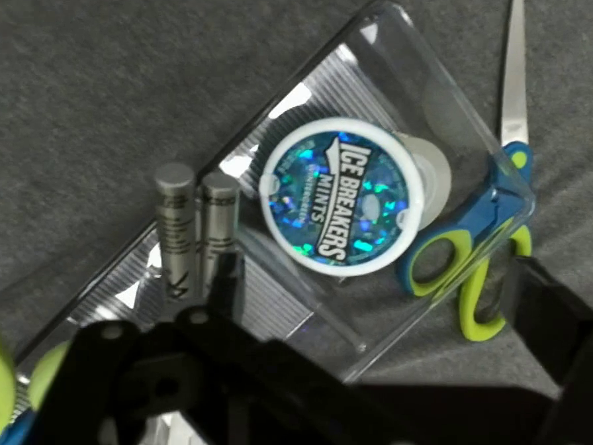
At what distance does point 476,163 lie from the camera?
0.917 ft

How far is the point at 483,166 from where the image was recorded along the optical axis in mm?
281

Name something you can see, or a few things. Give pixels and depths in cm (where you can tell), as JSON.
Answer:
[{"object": "tin", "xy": [341, 195], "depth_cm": 23.3}, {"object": "long see-through tray", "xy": [394, 53]}, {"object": "pale roll", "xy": [435, 179], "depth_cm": 25.2}]

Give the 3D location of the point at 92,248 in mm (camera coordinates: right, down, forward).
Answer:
(-104, 13, 246)

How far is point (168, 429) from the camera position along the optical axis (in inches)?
9.14

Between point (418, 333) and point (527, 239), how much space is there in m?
0.090

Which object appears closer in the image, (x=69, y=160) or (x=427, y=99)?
(x=69, y=160)

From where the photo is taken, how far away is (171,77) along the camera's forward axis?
0.747ft

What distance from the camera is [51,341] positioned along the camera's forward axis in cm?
25.5

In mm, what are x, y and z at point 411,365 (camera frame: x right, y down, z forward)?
(77, 96, 327)

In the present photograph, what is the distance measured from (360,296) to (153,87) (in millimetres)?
162

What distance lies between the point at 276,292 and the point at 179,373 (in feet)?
0.533

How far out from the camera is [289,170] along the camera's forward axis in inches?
9.20

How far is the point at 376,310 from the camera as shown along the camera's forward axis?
0.966ft

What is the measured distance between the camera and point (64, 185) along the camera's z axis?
233mm

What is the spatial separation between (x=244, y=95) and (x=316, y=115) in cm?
3.9

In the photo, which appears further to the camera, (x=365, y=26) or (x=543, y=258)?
(x=543, y=258)

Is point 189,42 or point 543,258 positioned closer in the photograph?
point 189,42
